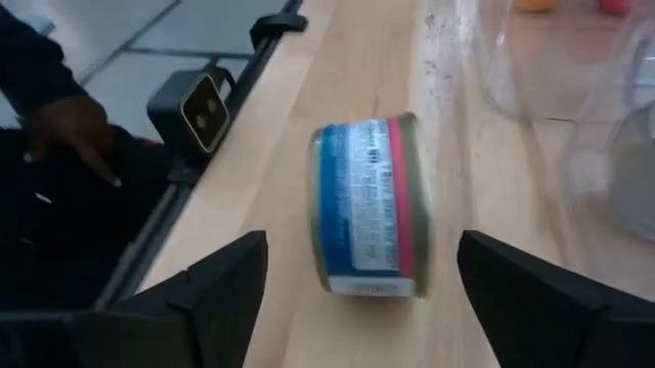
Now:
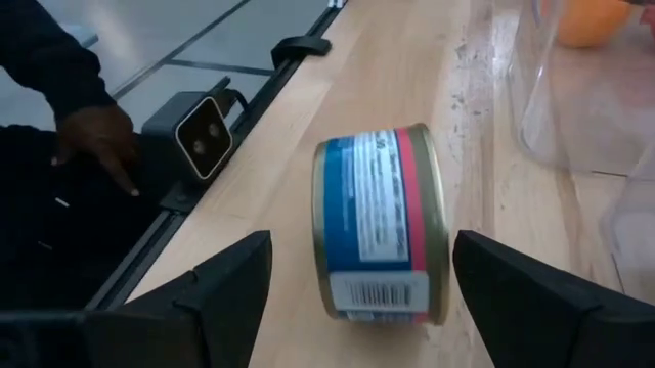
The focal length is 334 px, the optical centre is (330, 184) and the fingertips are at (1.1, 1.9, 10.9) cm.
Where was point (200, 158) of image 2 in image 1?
[202, 133]
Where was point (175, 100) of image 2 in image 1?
[174, 79]
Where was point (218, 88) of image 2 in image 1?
[210, 67]
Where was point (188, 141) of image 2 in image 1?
[192, 116]
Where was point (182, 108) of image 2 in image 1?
[183, 86]
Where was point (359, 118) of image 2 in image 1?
[343, 88]
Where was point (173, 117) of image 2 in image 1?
[176, 94]
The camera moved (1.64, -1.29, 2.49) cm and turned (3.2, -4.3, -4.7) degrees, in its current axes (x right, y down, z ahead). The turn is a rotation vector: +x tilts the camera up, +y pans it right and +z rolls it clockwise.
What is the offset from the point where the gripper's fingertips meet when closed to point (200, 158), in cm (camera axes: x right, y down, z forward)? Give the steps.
Match in image 1: (202, 133)
Lens distortion: small
With the camera's turn undone = (202, 133) rotated by (-3.2, 4.3, 4.7) degrees = (234, 144)
Disparity in x = 234 - 200 = 34 px
Pixels from centre = 234 - 330 = -96 px
Depth = (focal length × move right - pixels from centre × move ahead) / disparity = (334 × 1.64 - (-96) × 2.49) / 34 = (547.76 - (-239.04)) / 34 = 786.8 / 34 = 23.1 cm
Right of the camera = (x - centre x) × depth / focal length = (200 - 330) × 23.1 / 334 = -9.0 cm
Down from the camera = (y - centre y) × depth / focal length = (158 - 184) × 23.1 / 334 = -1.8 cm
Offset = (right, down, depth) - fingertips = (-9.0, -1.8, 23.1) - (1.1, 1.9, 10.9) = (-10.1, -3.7, 12.2) cm
If I closed now, would that point be between the fingertips? no
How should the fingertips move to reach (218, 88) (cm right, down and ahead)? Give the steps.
Match in image 1: (210, 67)
Lens distortion: small
With the camera's turn undone = (210, 67) rotated by (-3.2, 4.3, 4.7) degrees = (248, 82)
Disparity in x = 248 - 218 = 30 px
Pixels from centre = 248 - 330 = -82 px
Depth = (focal length × move right - pixels from centre × move ahead) / disparity = (334 × 1.64 - (-82) × 2.49) / 30 = (547.76 - (-204.18)) / 30 = 751.94 / 30 = 25.1 cm
Right of the camera = (x - centre x) × depth / focal length = (218 - 330) × 25.1 / 334 = -8.4 cm
Down from the camera = (y - centre y) × depth / focal length = (88 - 184) × 25.1 / 334 = -7.2 cm
Offset = (right, down, depth) - fingertips = (-8.4, -7.2, 25.1) - (1.1, 1.9, 10.9) = (-9.5, -9.1, 14.2) cm
If I closed now, would that point be between the fingertips? no
